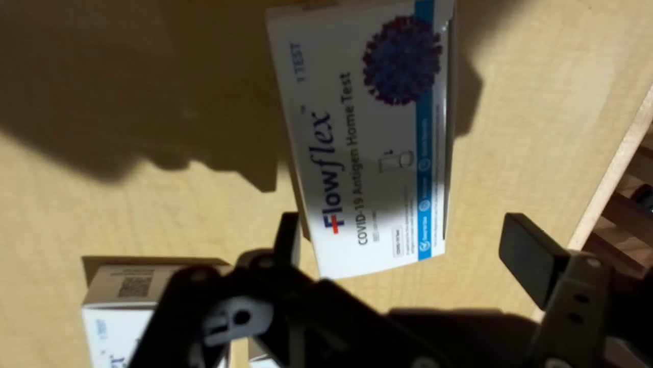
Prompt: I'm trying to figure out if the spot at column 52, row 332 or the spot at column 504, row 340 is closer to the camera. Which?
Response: For the spot at column 52, row 332 versus the spot at column 504, row 340, closer to the camera is the spot at column 504, row 340.

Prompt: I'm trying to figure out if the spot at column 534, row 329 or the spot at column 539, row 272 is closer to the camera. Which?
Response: For the spot at column 534, row 329 versus the spot at column 539, row 272, closer to the camera is the spot at column 534, row 329.

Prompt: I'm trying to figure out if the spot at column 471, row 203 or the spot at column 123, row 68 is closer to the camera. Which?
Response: For the spot at column 471, row 203 versus the spot at column 123, row 68, closer to the camera is the spot at column 123, row 68.

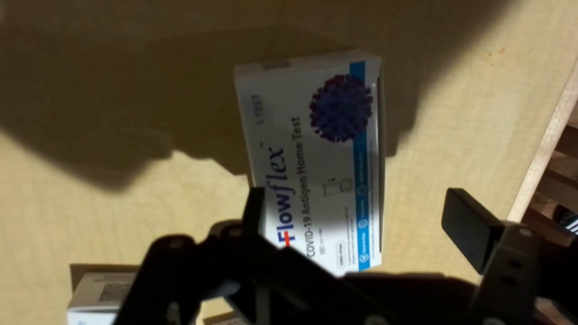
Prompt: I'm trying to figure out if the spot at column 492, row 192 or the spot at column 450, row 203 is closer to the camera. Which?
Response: For the spot at column 492, row 192 versus the spot at column 450, row 203, closer to the camera is the spot at column 450, row 203.

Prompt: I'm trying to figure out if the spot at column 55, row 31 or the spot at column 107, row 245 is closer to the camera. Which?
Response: For the spot at column 55, row 31 versus the spot at column 107, row 245, closer to the camera is the spot at column 55, row 31.

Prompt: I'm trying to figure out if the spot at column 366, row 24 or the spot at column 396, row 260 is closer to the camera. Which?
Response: For the spot at column 366, row 24 versus the spot at column 396, row 260, closer to the camera is the spot at column 366, row 24.

